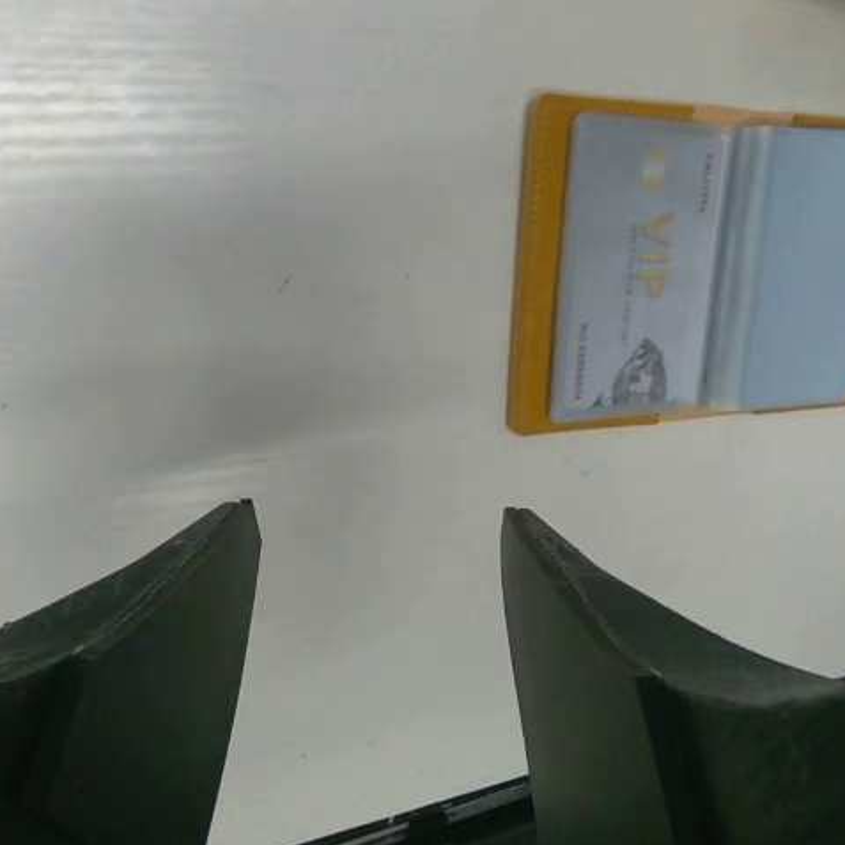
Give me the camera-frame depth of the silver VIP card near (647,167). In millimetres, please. Roughly 236 mm.
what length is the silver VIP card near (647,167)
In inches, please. 3.6 in.
